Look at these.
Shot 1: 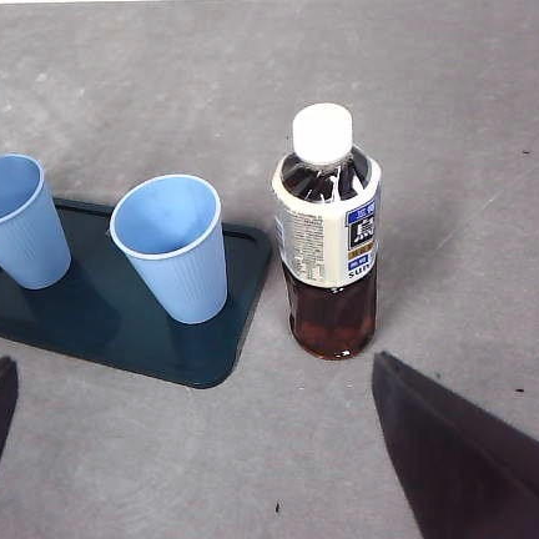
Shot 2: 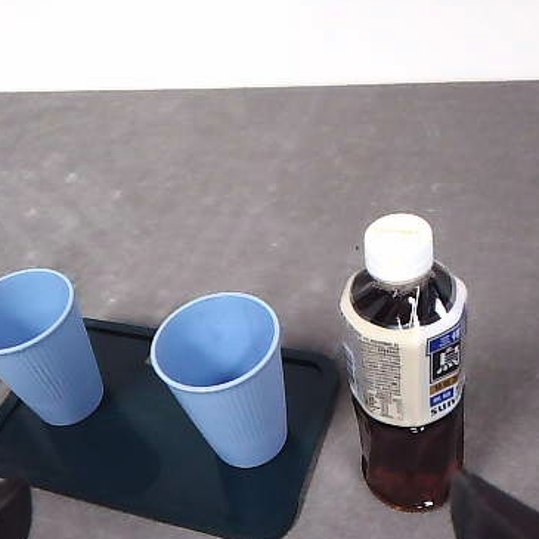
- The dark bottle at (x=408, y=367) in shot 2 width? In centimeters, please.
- approximately 5.8 centimeters
